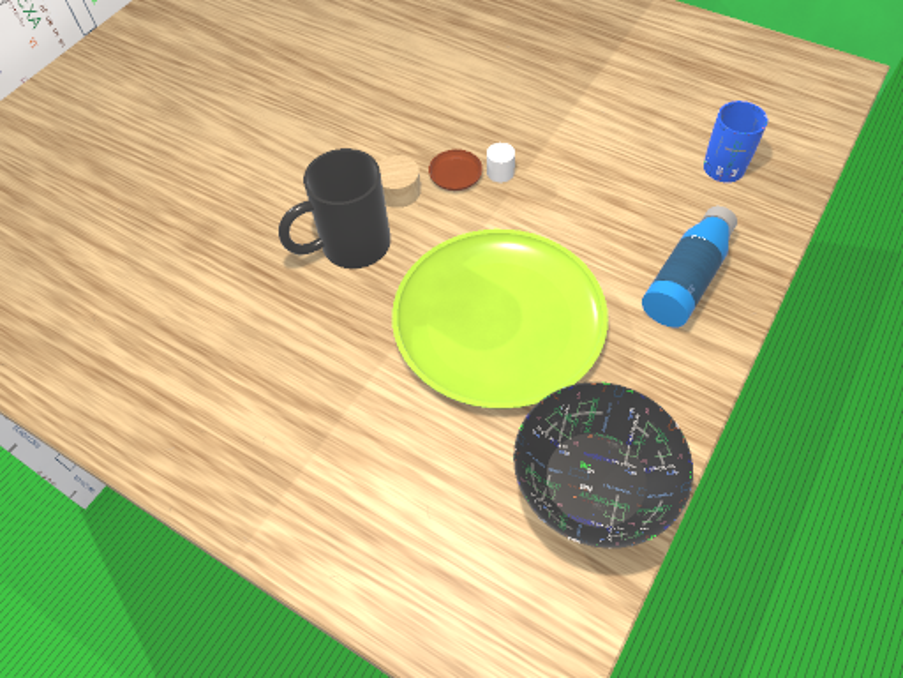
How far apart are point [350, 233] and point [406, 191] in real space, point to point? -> 3.8 inches
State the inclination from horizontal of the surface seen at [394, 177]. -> 0°
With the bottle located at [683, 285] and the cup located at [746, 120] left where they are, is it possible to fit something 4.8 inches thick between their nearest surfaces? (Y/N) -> N
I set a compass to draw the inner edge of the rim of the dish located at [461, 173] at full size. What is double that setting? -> 2.1 inches
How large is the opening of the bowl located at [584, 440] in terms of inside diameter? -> 5.1 inches
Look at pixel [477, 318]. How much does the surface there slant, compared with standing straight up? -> 90°
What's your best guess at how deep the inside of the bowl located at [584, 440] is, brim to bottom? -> 1.5 inches
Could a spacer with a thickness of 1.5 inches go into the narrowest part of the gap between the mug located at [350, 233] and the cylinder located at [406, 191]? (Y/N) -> N
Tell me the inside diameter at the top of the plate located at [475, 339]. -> 7.1 inches
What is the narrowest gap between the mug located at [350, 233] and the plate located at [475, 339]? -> 1.5 inches
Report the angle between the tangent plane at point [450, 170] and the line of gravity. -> 89°
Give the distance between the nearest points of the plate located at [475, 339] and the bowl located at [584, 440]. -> 0.7 inches
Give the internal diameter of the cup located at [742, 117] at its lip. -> 1.7 inches
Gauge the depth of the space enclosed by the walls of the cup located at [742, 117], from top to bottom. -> 2.4 inches
